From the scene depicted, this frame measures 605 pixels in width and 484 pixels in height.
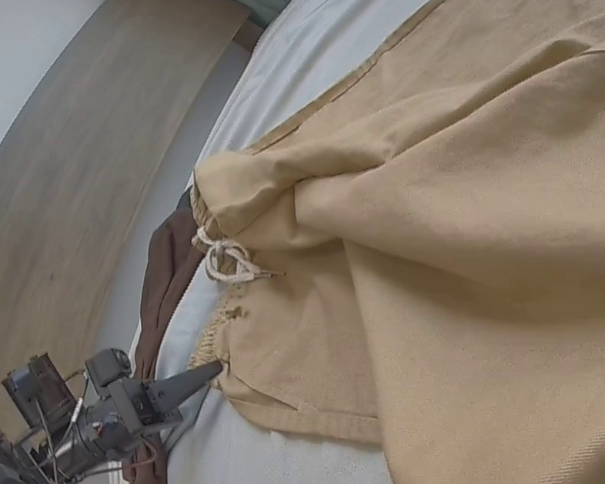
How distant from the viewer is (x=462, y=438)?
3.95 inches

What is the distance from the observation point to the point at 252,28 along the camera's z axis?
136.2 cm

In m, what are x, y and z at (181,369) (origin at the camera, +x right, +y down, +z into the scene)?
(-0.146, 0.140, 0.463)

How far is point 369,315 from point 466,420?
0.075m

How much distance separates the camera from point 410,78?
0.327 meters

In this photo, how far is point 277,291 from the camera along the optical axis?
1.123 ft

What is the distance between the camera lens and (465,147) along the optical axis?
15.7 cm

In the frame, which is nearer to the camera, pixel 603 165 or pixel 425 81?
pixel 603 165

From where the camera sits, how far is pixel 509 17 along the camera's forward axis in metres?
0.252

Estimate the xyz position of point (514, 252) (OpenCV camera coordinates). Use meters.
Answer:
(0.071, 0.001, 0.125)

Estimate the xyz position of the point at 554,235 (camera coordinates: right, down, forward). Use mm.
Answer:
(79, -6, 113)

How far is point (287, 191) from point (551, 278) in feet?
0.661

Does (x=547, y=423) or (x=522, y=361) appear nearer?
(x=547, y=423)

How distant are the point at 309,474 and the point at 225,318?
0.654 feet

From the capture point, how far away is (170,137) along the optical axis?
1.130 m

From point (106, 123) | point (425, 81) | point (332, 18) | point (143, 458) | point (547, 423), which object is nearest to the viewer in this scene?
point (547, 423)

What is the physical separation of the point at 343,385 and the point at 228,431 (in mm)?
176

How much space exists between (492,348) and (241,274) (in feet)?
0.957

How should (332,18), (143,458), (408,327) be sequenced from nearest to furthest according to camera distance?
(408,327)
(143,458)
(332,18)

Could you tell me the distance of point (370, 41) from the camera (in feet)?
1.506

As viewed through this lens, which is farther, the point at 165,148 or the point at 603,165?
the point at 165,148

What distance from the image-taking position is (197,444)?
0.408 m

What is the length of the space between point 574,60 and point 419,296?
0.125 metres
